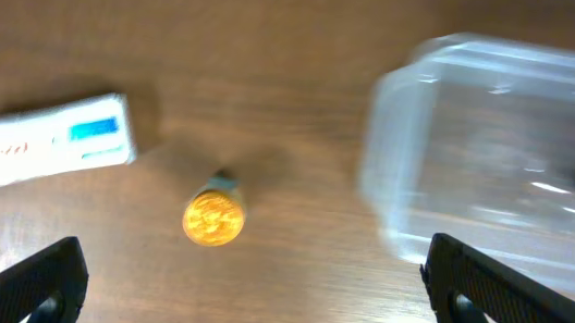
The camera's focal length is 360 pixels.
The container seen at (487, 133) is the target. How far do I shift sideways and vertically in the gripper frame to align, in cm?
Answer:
Right 19.5 centimetres, then down 6.2 centimetres.
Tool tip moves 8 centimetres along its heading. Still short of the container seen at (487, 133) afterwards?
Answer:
Yes.
